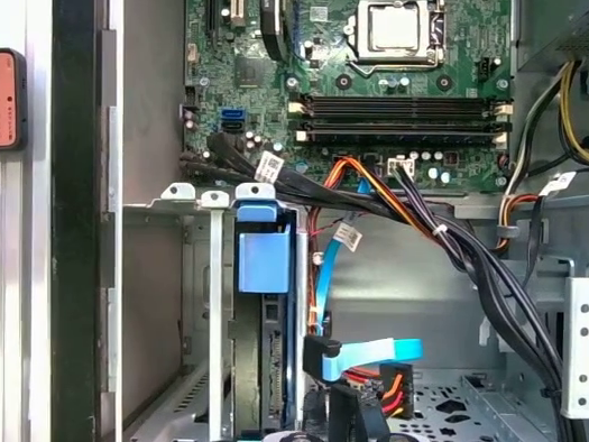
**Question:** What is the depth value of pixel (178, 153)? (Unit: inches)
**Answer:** 13.0 in

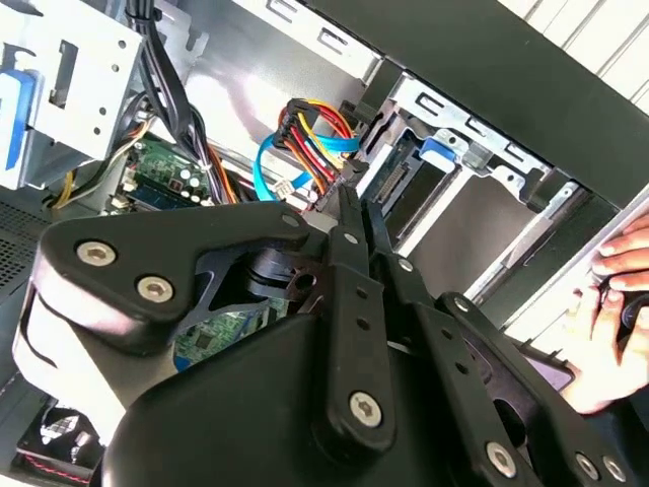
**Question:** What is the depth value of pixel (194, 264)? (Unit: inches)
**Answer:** 3.2 in

